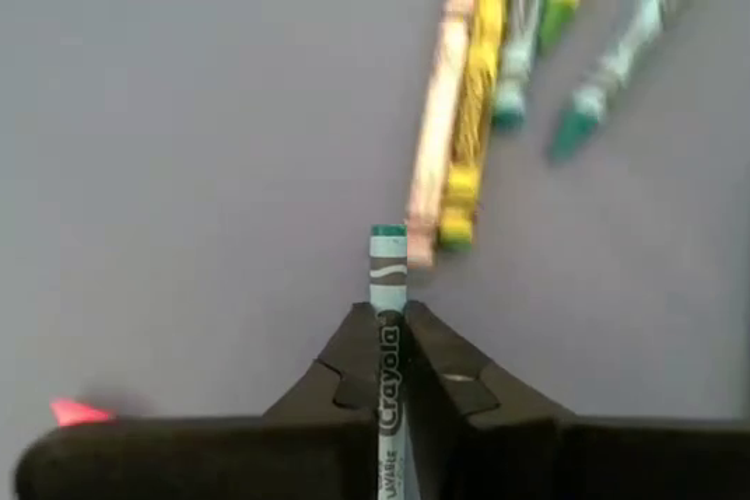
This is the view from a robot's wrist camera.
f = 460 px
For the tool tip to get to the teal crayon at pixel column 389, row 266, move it 2 millimetres to the left, 15 millimetres up and 0 millimetres forward.
